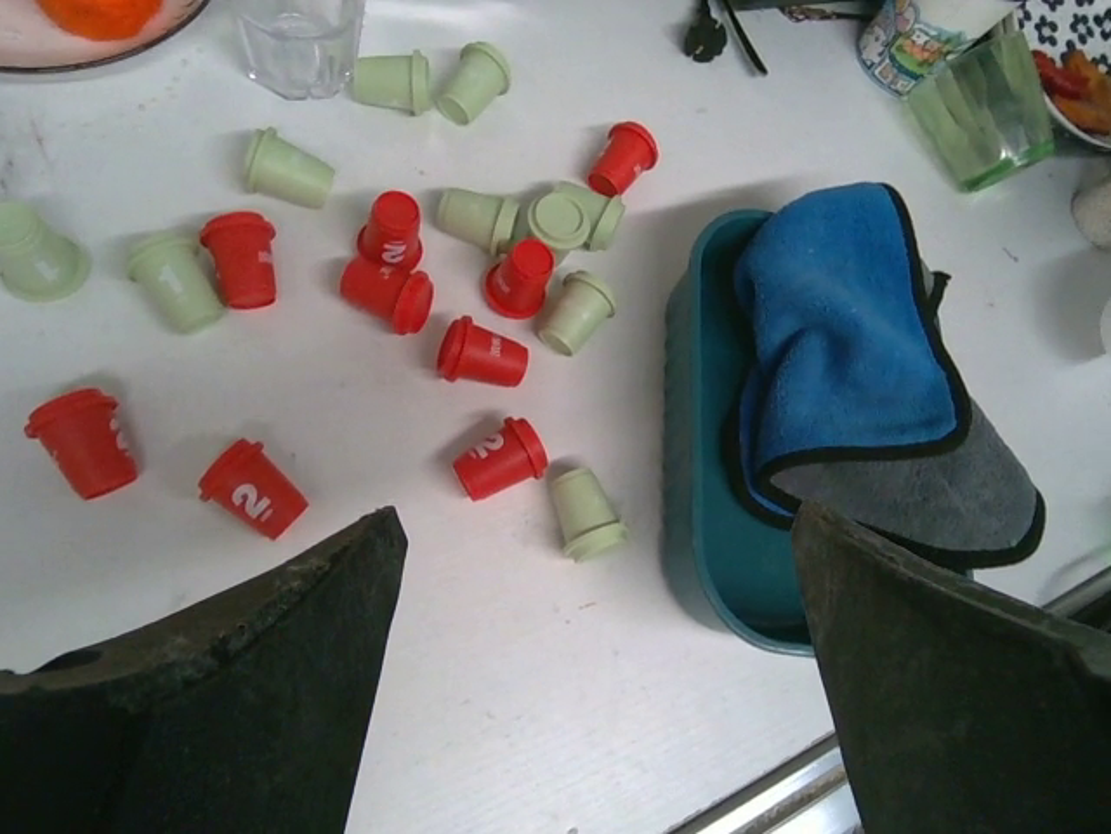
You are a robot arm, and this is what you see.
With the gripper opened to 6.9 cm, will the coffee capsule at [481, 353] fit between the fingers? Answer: Yes
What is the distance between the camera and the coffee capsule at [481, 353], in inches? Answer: Roughly 14 in
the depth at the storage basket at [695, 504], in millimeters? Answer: Roughly 326 mm
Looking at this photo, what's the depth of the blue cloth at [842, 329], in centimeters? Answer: Roughly 37 cm
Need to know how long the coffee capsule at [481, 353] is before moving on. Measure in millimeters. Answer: Roughly 47 mm
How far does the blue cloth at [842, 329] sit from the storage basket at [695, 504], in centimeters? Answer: Roughly 13 cm
